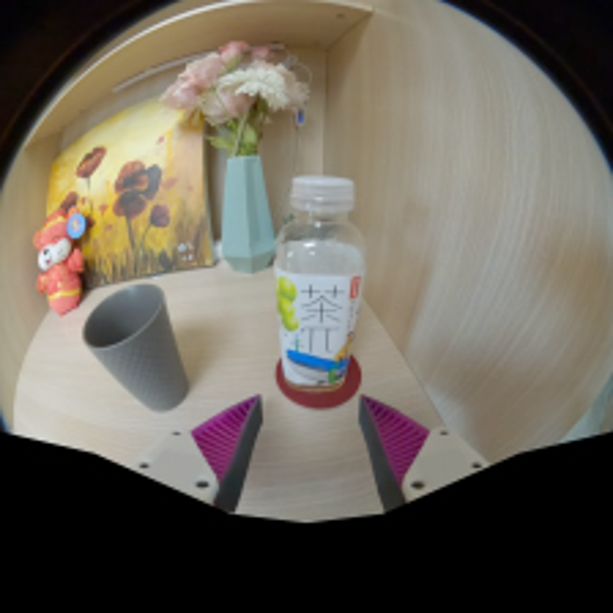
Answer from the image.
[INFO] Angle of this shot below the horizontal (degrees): 36
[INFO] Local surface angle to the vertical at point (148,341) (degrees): 8
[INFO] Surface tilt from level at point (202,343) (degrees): 0
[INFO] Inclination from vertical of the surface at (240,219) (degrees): 8
